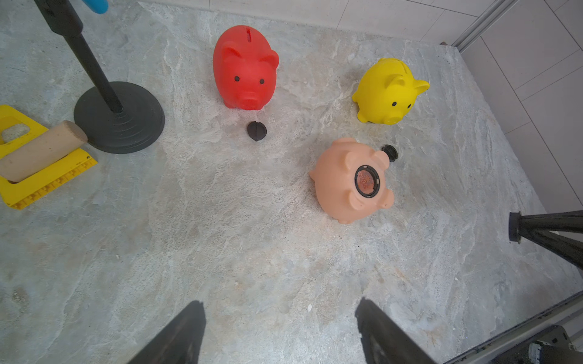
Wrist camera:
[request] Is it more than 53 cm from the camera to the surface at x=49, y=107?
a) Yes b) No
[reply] b
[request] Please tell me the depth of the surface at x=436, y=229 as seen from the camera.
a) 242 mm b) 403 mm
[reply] b
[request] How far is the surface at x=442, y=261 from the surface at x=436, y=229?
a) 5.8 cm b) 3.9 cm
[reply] a
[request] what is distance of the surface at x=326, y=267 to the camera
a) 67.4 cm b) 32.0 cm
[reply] b
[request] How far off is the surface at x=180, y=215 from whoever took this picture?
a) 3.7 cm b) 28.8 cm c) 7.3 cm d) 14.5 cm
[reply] b
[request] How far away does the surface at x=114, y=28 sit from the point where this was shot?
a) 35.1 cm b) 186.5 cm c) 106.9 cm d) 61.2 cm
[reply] a
